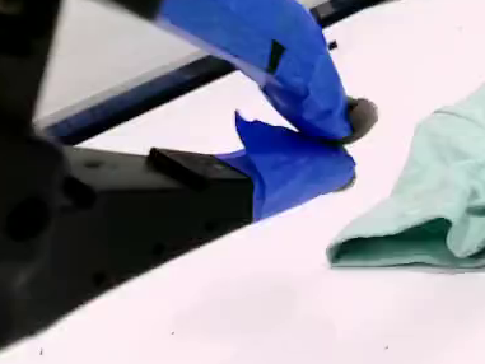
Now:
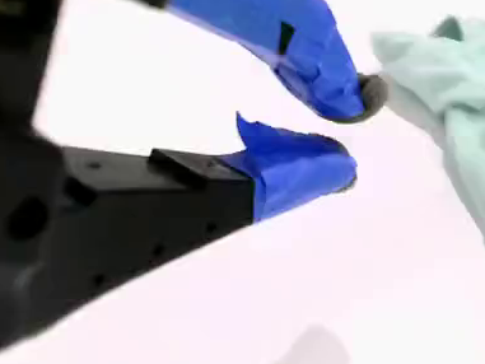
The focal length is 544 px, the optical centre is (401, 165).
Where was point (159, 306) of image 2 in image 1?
out of view
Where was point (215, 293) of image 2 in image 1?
[338, 347]
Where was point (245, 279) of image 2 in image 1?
[365, 328]
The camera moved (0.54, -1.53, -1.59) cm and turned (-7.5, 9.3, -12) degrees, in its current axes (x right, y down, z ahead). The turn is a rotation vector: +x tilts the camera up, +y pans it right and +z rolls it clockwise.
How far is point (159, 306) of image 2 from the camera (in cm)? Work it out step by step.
Same point in image 1: out of view, so can't triangulate
Estimated depth ≈ 17.5 cm
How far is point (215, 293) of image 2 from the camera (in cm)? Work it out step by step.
Same point in image 1: (338, 347)
Lens distortion: too large to triangulate
Estimated depth ≈ 17.6 cm
